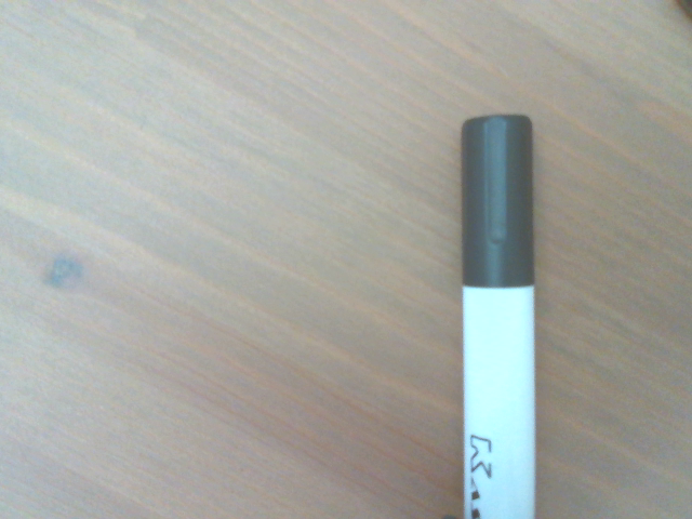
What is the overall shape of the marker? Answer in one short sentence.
The marker is a long, narrow cylinder.
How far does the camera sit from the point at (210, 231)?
roughly 15.9 cm
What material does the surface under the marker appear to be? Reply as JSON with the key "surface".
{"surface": "wood"}
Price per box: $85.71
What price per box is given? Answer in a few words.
$85.71 per box
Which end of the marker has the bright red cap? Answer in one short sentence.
The marker's cap is dark grey, not bright red, and it is on the upper end in the photo.
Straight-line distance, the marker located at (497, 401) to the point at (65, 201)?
roughly 11.1 cm
